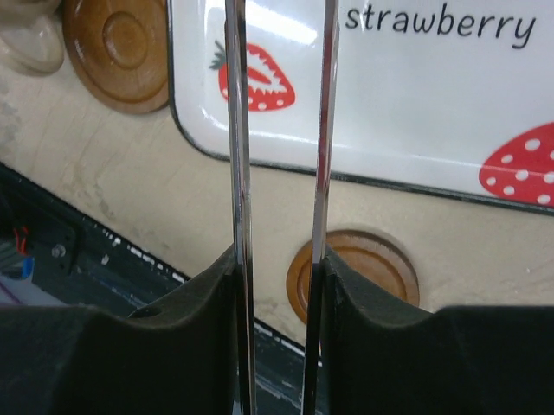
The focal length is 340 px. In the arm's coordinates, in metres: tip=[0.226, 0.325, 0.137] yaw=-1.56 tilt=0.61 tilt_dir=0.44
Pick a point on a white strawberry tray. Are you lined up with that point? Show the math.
White strawberry tray: pixel (445, 107)
Going straight down, the gripper lands at: (326, 180)
Gap right in the picture ≈ 0.077 m
Gap up in the picture ≈ 0.055 m
Picture right, in the arm's axes = (cos(yaw), sin(yaw)) = (cos(-1.56), sin(-1.56)) = (0.011, -1.000)
Picture up, in the arm's axes = (-sin(yaw), cos(yaw)) = (1.000, 0.011)
Move = gap right · picture right + gap up · picture up = 0.077 · (0.011, -1.000) + 0.055 · (1.000, 0.011) = (0.056, -0.076) m
Target = tip + move = (0.226, 0.325) + (0.056, -0.076) = (0.282, 0.249) m
Length of the move = √(0.056² + (-0.076)²) = 0.094 m
Lined up (within 0.02 m)? 0.094 ≥ 0.02, so no
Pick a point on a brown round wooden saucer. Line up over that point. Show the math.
Brown round wooden saucer: pixel (116, 38)
Going straight down, the gripper lands at: (326, 180)
Gap right in the picture ≈ -0.166 m
Gap up in the picture ≈ 0.106 m
Picture right, in the arm's axes = (cos(yaw), sin(yaw)) = (cos(-1.56), sin(-1.56)) = (0.011, -1.000)
Picture up, in the arm's axes = (-sin(yaw), cos(yaw)) = (1.000, 0.011)
Move = gap right · picture right + gap up · picture up = -0.166 · (0.011, -1.000) + 0.106 · (1.000, 0.011) = (0.104, 0.167) m
Target = tip + move = (0.226, 0.325) + (0.104, 0.167) = (0.330, 0.492) m
Length of the move = √(0.104² + 0.167²) = 0.197 m
Lined up to begin with (within 0.02 m)? 0.197 ≥ 0.02, so no
